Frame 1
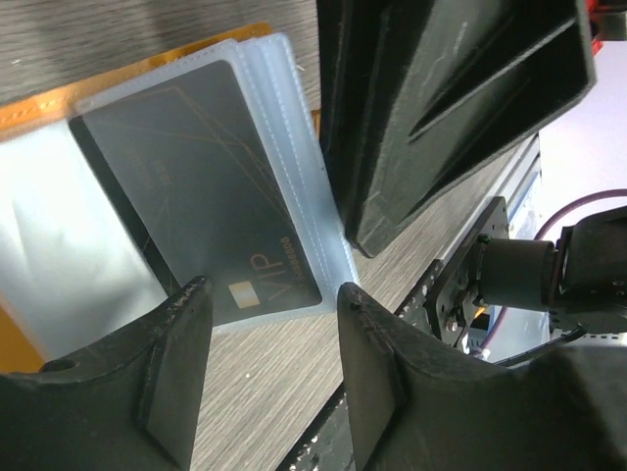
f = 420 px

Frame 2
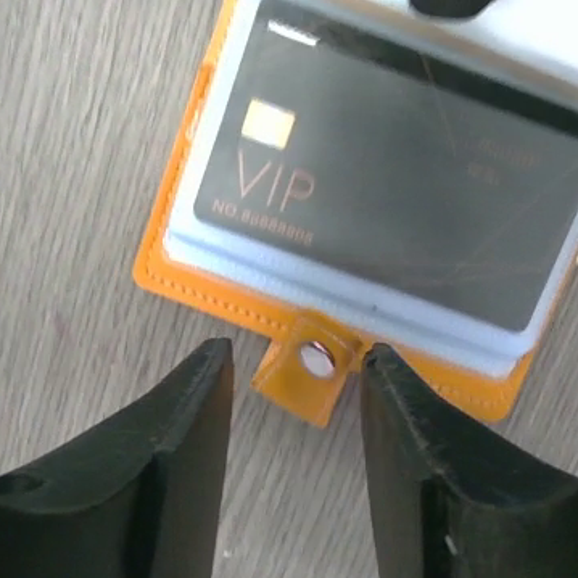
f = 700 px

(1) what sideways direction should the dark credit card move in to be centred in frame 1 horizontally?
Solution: right
